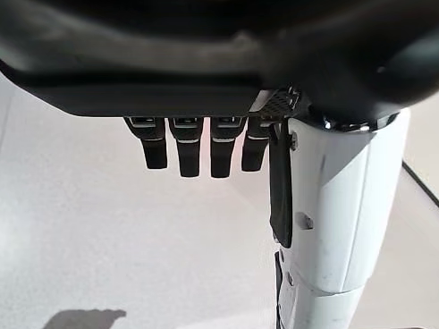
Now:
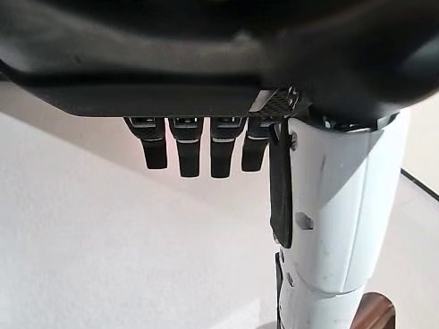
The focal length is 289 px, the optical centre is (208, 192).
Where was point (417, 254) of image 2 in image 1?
out of view
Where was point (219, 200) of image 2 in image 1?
[258, 199]
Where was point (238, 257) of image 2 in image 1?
[262, 260]
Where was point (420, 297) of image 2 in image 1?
out of view
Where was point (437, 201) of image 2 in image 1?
out of view
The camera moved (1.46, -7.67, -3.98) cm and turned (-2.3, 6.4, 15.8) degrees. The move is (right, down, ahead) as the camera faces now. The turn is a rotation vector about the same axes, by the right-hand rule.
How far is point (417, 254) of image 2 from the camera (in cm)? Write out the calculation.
Same point in image 1: out of view, so can't triangulate
Depth by eye ≈ 125.7 cm
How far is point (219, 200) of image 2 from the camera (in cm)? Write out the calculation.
Same point in image 1: (258, 199)
Lens distortion: small
With the camera's turn undone = (258, 199) rotated by (2.3, -6.4, -15.8) degrees = (224, 178)
Parallax in y = 178 - 200 = -22 px
Pixels from centre = 178 - 192 = -14 px
Depth = (focal length * move down - pixels from centre * move ahead) / parallax = (289 * (-7.67) - (-14) * (-3.98)) / (-22) = (-2216.63 - 55.72) / (-22) = -2272.35 / (-22) = 103.3 cm
